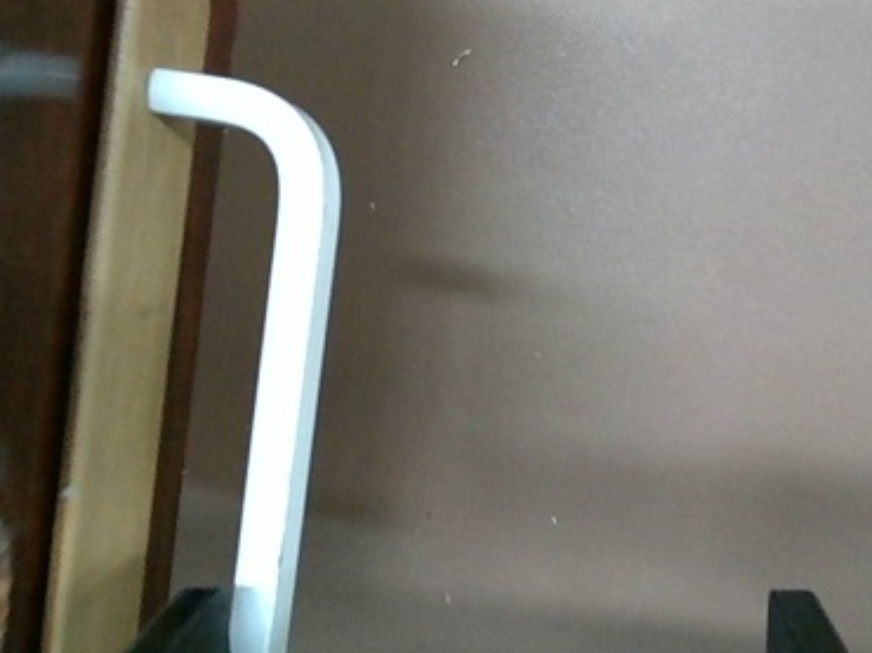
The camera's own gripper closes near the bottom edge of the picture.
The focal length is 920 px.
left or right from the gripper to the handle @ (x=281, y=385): left
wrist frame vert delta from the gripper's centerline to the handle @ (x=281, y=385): up by 1.8 inches
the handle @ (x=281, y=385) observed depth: 5.9 inches
